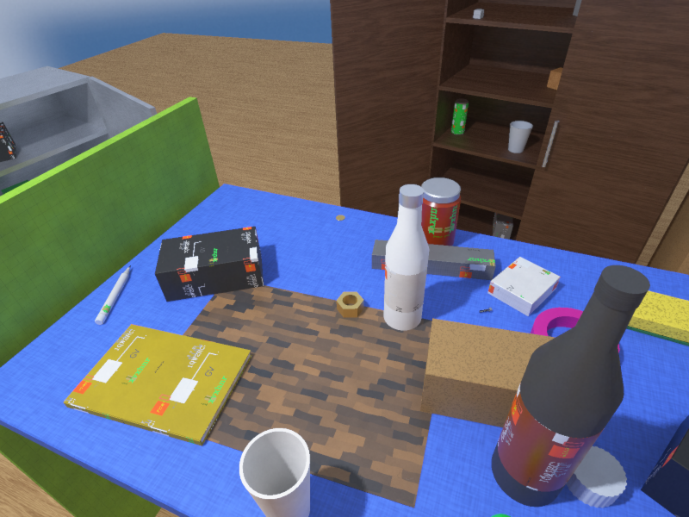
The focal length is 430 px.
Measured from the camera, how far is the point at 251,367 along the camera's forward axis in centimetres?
61.6

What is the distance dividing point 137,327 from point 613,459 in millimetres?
663

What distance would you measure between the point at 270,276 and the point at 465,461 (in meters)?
0.437

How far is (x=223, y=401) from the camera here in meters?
0.570

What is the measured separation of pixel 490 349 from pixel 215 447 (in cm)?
36.0

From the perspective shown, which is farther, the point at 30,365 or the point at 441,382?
the point at 30,365

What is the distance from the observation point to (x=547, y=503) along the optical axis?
461mm

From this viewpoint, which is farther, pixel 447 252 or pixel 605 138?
pixel 605 138

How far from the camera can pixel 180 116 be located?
0.892 m

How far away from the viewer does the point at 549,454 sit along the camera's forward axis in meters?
0.392

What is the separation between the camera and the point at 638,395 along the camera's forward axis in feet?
1.836

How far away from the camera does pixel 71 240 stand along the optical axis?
0.726 meters

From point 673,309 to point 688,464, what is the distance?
29.1 cm

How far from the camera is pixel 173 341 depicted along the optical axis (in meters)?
0.643

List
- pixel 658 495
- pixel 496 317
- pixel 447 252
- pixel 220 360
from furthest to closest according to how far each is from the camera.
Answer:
pixel 447 252
pixel 496 317
pixel 220 360
pixel 658 495

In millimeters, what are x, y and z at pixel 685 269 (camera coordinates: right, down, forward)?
(1125, 35, 1404)

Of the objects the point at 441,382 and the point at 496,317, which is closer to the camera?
the point at 441,382

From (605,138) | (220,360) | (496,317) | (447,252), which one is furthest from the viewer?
(605,138)

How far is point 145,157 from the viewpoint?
2.730 ft

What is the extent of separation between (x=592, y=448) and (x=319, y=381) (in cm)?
33.7

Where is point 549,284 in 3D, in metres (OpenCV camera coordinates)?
(0.330, 0.042, 0.684)

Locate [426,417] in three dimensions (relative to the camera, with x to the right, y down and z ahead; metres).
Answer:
(0.106, 0.204, 0.546)

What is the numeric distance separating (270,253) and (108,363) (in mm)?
326
